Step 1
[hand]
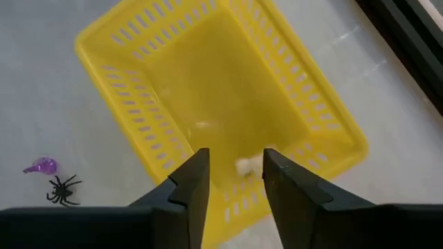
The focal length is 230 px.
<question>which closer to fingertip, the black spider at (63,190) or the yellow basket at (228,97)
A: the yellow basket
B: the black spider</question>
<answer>A</answer>
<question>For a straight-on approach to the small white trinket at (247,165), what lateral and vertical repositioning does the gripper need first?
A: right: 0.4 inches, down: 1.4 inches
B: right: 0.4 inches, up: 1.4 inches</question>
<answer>A</answer>
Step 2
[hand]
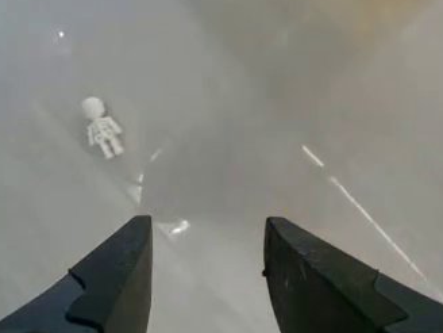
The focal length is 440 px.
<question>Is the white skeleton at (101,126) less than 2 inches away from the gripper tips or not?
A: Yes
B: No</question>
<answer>B</answer>
